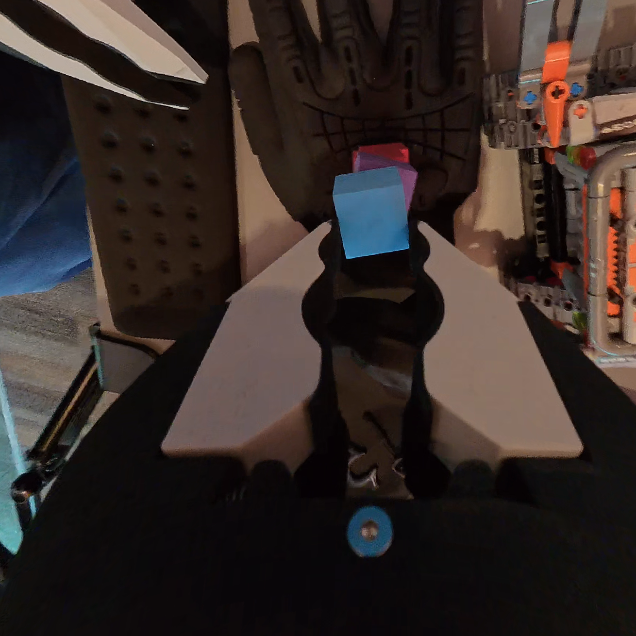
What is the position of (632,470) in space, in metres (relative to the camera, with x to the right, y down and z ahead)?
(0.049, 0.023, 0.057)

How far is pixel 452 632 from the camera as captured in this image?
45mm

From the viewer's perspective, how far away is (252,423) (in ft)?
0.236

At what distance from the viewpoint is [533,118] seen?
0.542 feet

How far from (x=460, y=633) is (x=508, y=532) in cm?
1.2

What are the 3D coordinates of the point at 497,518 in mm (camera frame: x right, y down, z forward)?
(24, 25, 52)

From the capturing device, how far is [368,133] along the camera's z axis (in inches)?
8.33

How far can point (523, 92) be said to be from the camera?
0.127 meters

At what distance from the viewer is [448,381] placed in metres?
0.074

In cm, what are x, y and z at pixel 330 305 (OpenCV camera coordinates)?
(0.5, -0.5, 11.0)

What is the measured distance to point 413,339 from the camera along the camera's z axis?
0.233m

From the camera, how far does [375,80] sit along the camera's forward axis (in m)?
0.195

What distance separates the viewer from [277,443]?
0.235 feet
